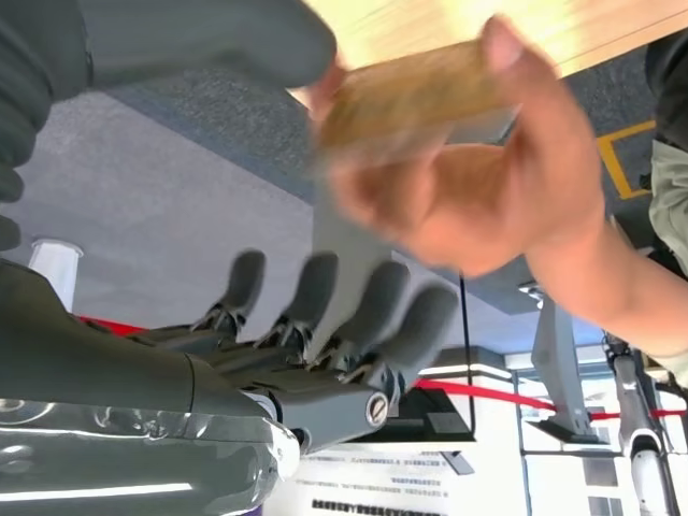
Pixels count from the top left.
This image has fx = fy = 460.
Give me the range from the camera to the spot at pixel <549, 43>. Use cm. 34.5 centimeters from the camera.
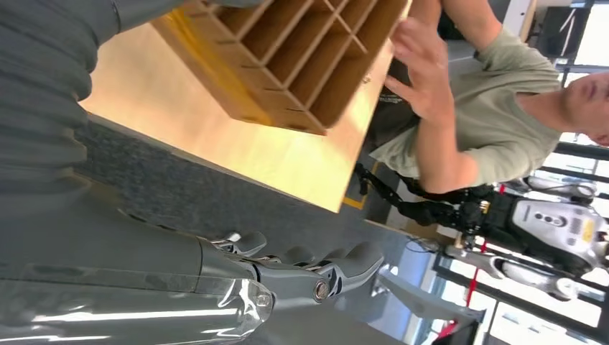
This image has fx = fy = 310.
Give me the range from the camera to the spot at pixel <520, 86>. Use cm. 80.2 centimeters from the camera.
